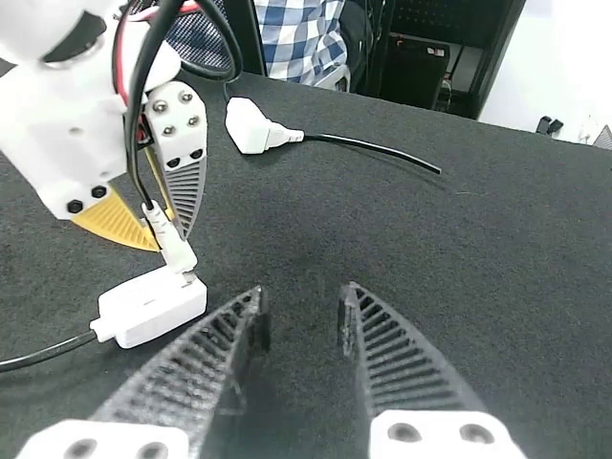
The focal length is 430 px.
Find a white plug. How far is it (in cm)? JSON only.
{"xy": [255, 134], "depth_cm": 33.4}
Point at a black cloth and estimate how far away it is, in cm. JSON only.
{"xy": [490, 252], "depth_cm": 27.7}
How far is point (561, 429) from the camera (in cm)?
20.1
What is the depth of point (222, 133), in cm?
35.9
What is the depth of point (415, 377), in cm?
9.6
